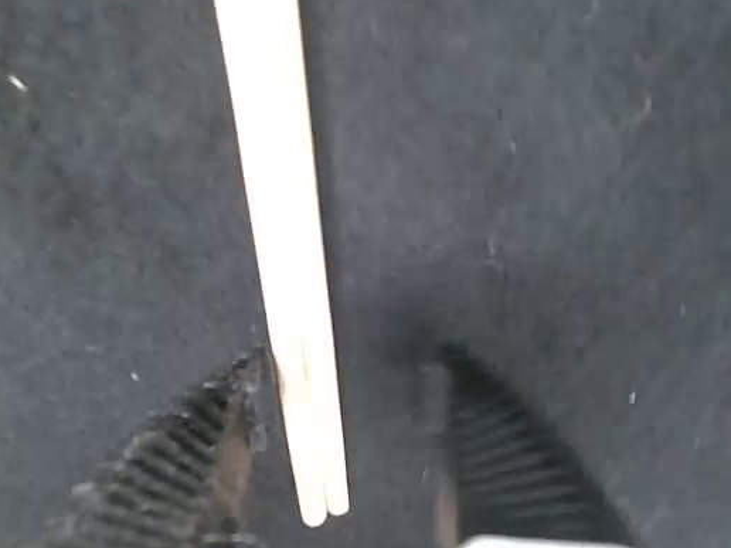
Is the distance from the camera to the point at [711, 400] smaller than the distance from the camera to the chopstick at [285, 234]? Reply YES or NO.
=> NO
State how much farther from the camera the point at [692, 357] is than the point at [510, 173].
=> About 2.1 cm further away.
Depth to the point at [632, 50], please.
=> 10.7 cm.
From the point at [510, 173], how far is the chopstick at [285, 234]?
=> About 4.0 cm.
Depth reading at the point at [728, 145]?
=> Roughly 11.5 cm from the viewpoint.
